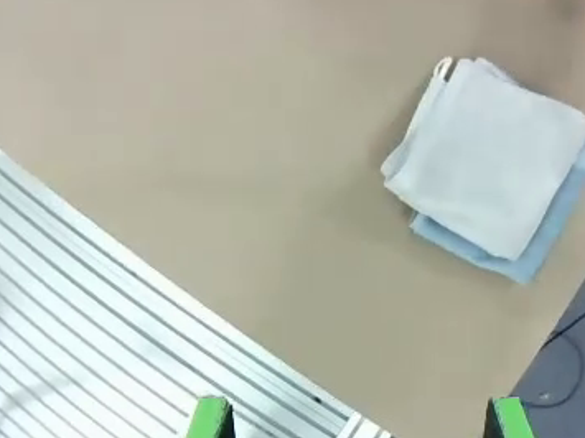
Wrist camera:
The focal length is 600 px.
Give an estimate of the distance between the cream-beige terry towel seen at (491, 155) and the spot at (363, 285). Reply in plain English.
Answer: Straight line: 20.2 centimetres.
Need depth of the cream-beige terry towel seen at (491, 155) from the camera. Reply in plain English.
Answer: About 62.6 centimetres from the camera.
How far is the pale blue-grey terry towel seen at (546, 231) from me, looking through this camera? Reply in plain English.
Answer: 59.9 centimetres.
At what distance from the camera does the spot at (483, 315) appear? Reply in plain English.
Answer: 62.4 centimetres, roughly.
How far back from the lens is the spot at (557, 130)? Reply in plain English.
Answer: The camera is 61.7 centimetres from the spot at (557, 130).
